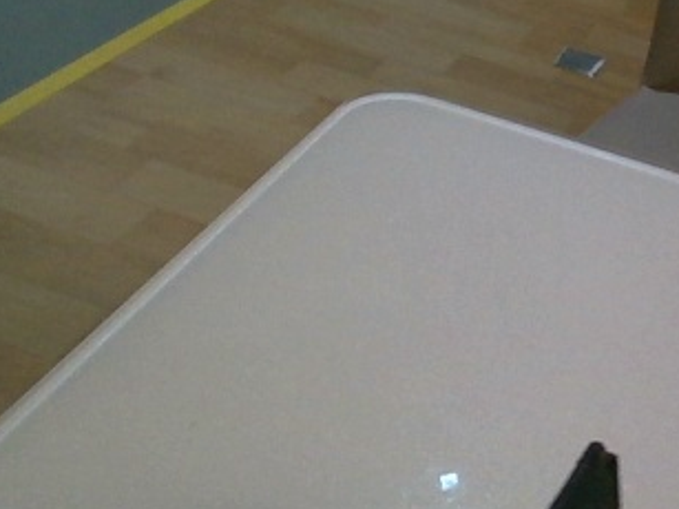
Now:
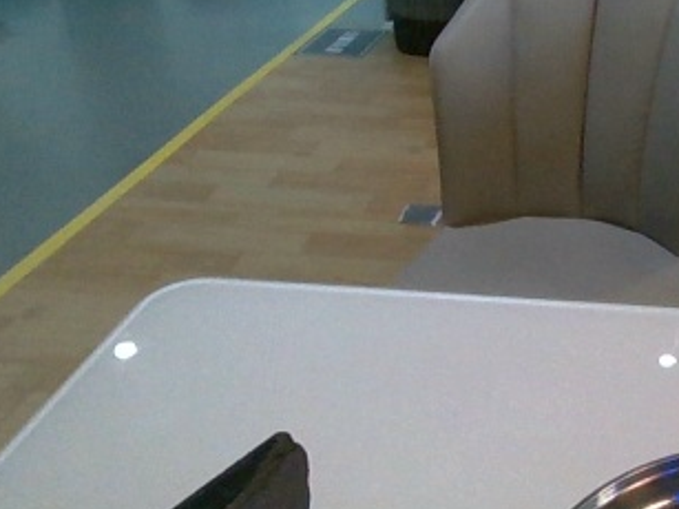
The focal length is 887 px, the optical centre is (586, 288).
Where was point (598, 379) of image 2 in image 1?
out of view
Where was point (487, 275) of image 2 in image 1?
out of view
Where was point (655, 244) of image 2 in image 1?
out of view
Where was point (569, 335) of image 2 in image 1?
out of view
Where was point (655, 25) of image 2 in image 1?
out of view
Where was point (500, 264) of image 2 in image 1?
out of view
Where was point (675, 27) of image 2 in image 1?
out of view
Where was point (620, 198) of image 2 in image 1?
out of view
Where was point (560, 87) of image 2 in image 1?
out of view
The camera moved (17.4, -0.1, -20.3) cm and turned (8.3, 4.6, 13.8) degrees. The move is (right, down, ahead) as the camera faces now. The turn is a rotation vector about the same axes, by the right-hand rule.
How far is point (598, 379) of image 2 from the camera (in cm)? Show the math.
In image 1: out of view, so can't triangulate
Estimated depth: about 70.8 cm
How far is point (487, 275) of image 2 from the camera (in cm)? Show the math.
In image 1: out of view, so can't triangulate
Estimated depth: about 141.6 cm
